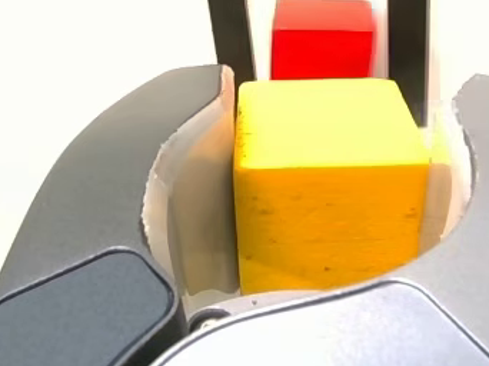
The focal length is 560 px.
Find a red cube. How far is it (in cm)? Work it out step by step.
Location: (322, 36)
Opposite edges: (273, 38), (374, 41)
Span in the image = sqrt((374 - 273)^2 + (41 - 38)^2) = 101 px
Physical span ≈ 3.9 cm
Depth = focal length * physical span / span in the image = 560 * 3.9 / 101 = 21.6 cm
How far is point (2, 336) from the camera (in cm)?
6.5
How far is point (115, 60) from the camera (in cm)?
27.5
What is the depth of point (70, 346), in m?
0.063
